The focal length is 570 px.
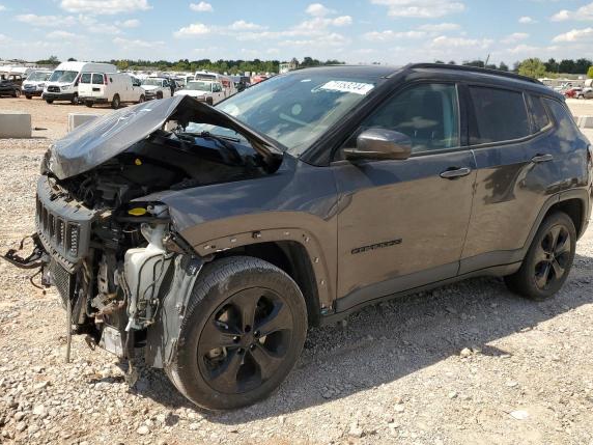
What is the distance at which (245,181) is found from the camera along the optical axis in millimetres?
3018

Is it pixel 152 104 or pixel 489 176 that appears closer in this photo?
pixel 152 104

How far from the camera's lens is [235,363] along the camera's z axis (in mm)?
3026

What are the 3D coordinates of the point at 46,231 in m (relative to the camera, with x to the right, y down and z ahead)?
(-1.46, 0.05, 3.30)

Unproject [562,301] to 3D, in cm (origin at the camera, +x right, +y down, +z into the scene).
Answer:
(237, 70, 505)

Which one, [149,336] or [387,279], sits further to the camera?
[387,279]

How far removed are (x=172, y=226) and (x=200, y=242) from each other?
16 centimetres

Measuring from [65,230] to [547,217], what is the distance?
12.5ft

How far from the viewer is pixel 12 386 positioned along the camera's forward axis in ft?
10.3

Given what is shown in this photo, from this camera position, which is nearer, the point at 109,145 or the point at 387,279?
the point at 109,145

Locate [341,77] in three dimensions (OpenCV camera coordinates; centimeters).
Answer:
(31, -101, 398)

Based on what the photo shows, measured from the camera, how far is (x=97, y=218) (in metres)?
2.79

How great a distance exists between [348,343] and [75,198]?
2048 millimetres

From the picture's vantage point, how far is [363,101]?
3.54 m

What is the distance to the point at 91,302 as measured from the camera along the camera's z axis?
2998 mm

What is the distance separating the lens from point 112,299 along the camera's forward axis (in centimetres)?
289

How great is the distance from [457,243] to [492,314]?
39.4 inches

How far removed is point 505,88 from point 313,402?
2843mm

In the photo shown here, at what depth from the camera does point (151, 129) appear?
9.31 ft

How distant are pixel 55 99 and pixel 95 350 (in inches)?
1091

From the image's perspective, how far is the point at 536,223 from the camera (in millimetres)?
4582
